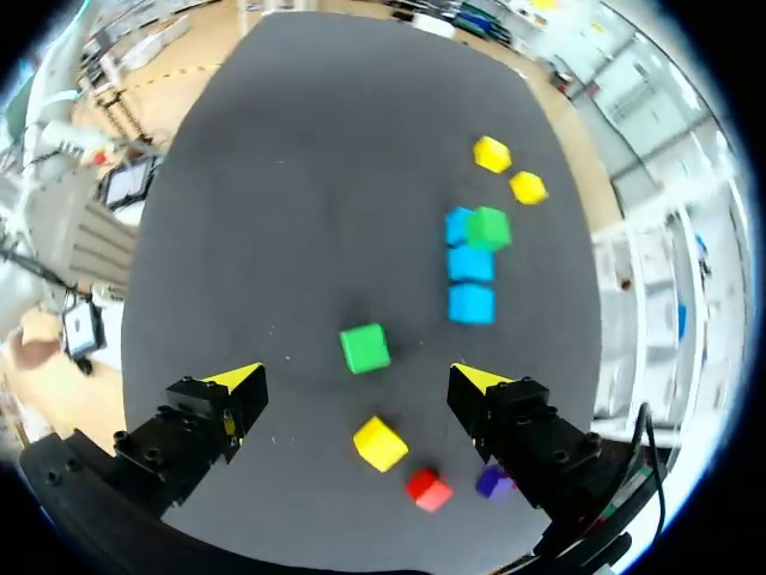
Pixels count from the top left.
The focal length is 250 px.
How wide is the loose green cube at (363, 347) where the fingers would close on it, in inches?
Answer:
about 1.3in
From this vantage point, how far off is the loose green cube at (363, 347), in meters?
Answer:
about 0.181m
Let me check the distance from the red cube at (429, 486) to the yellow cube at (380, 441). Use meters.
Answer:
about 0.081m
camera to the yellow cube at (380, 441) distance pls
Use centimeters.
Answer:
about 16.7cm
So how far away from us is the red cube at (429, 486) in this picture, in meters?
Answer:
about 0.169m
